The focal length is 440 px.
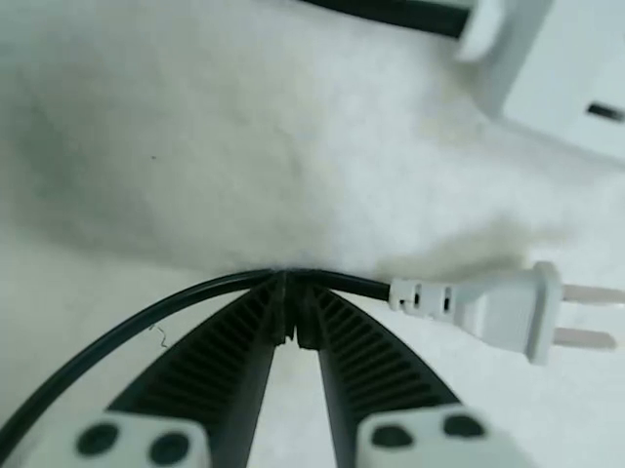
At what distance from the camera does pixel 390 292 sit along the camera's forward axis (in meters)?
0.140

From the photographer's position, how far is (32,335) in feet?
0.521

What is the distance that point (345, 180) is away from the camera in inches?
5.16

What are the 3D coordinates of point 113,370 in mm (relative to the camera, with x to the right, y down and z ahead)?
(-75, 49, 159)

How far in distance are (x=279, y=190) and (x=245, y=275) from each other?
0.099ft

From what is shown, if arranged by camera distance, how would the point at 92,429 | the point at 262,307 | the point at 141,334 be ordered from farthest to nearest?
the point at 141,334 → the point at 262,307 → the point at 92,429

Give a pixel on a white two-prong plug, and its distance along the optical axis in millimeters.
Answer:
[499,311], 129 millimeters

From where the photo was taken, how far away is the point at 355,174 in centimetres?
13.0

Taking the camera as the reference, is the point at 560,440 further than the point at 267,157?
Yes

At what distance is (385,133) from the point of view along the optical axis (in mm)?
124

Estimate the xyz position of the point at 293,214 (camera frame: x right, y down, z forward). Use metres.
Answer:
(-0.009, -0.006, 0.137)

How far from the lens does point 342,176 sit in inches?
5.13

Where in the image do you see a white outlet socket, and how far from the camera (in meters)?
(566, 88), 0.099 meters

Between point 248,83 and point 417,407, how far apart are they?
0.088m

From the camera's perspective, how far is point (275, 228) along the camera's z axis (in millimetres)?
139

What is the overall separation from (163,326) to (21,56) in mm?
89

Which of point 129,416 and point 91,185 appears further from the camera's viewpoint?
point 91,185

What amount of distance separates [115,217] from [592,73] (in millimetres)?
135

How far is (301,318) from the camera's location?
0.405ft
